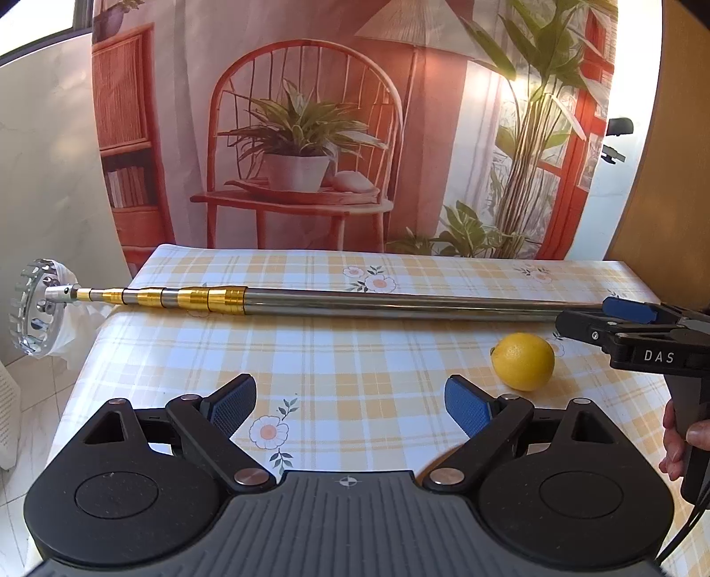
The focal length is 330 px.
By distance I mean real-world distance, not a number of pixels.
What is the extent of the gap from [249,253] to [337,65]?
0.410 m

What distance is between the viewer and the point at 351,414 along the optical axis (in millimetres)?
264

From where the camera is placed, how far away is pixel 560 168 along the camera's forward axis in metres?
0.618

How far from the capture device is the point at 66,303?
0.329 meters

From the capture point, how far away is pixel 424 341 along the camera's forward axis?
0.334 meters

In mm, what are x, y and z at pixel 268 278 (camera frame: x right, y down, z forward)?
(-99, -27, 404)

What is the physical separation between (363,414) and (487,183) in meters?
0.617

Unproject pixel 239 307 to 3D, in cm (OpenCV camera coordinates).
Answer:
(-11.3, 0.8, 33.2)

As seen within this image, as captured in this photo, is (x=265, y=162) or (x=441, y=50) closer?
(x=441, y=50)

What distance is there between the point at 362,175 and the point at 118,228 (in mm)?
665

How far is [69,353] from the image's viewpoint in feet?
1.241

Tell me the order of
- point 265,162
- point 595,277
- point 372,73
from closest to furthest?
point 595,277 < point 372,73 < point 265,162

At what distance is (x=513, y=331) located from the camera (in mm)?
354

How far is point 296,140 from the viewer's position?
62.5cm

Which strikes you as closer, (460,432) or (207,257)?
(460,432)

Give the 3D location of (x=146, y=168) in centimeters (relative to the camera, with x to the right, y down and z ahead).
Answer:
(-47.7, -31.1, 63.6)

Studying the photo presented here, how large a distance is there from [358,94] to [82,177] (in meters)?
0.847

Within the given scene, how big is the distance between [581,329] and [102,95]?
3.122 feet

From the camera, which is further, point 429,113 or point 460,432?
point 429,113

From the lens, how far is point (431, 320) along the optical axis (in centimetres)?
35.3

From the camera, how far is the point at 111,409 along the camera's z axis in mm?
78

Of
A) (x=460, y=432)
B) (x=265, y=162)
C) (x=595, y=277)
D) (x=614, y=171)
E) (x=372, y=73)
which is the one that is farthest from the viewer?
(x=614, y=171)

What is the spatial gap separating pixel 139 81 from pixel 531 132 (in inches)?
34.27
